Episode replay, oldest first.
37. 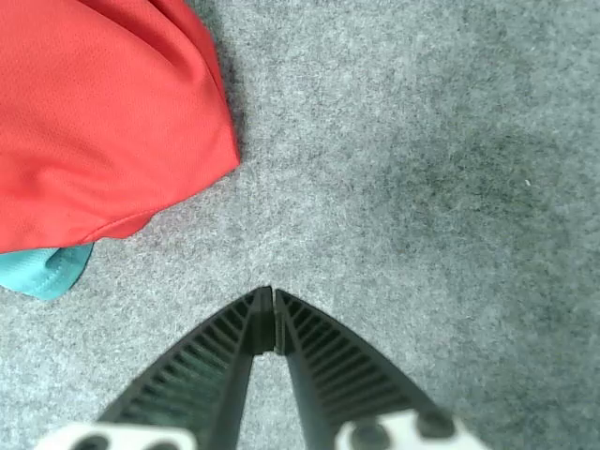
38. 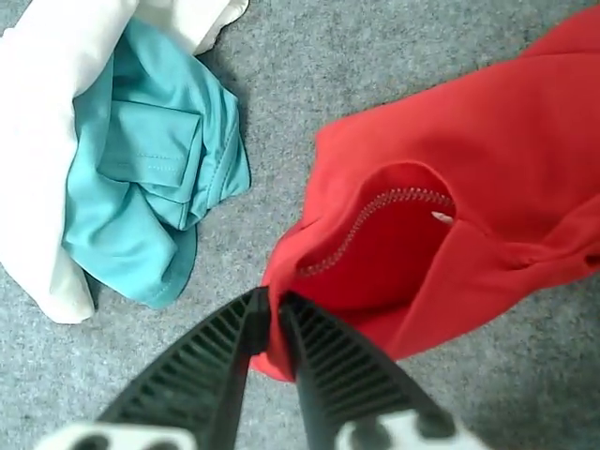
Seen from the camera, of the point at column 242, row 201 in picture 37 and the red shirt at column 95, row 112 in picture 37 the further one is the point at column 242, row 201 in picture 37.
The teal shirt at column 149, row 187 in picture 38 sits 24.8 cm from the camera.
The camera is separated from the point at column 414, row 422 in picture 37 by 7.2 cm.
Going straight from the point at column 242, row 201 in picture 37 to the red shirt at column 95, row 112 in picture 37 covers 8.0 cm.
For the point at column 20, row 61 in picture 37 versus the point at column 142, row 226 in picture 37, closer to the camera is the point at column 20, row 61 in picture 37.
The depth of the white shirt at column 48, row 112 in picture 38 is 20.9 cm.
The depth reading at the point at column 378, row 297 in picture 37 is 21.3 cm.
